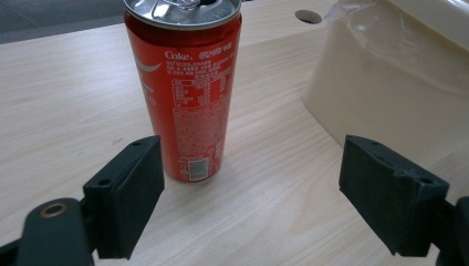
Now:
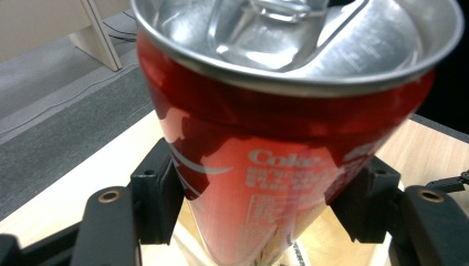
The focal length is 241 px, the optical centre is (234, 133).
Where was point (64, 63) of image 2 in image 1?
out of view
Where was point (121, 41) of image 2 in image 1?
out of view
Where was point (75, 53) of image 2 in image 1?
out of view
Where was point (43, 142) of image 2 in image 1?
hidden
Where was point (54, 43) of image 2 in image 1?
out of view
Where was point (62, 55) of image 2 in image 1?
out of view
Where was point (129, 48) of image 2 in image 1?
out of view
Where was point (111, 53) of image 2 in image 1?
out of view
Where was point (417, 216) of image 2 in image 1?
on the gripper
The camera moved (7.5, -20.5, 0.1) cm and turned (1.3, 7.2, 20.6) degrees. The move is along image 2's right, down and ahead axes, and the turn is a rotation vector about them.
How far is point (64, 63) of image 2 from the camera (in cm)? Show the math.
In image 1: out of view, so can't triangulate
Estimated depth: about 170.6 cm
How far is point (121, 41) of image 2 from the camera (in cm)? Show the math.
In image 1: out of view, so can't triangulate
Estimated depth: about 187.5 cm
